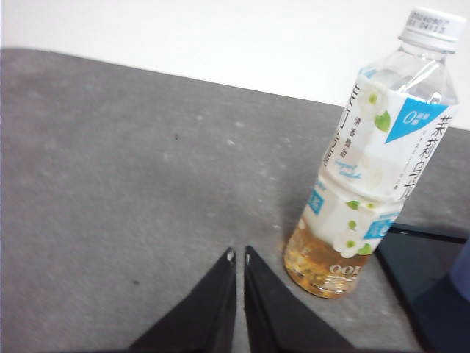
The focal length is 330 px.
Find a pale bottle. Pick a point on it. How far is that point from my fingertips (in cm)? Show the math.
Where the fingertips would meet: pixel (243, 257), depth ~ 12.3 cm
Pale bottle: pixel (369, 162), depth ~ 20.8 cm
Ahead = object depth - fingertip depth = 20.8 - 12.3 = 8.5 cm
Right of the fingertips ~ 8.0 cm
Down from the fingertips ~ -3.9 cm
Total distance = sqrt(ahead**2 + right**2 + down**2) = sqrt(8.5**2 + 8.0**2 + (-3.9)**2) = 12.3 cm
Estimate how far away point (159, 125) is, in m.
0.484
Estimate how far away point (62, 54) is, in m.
0.658
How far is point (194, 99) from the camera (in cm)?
60.1
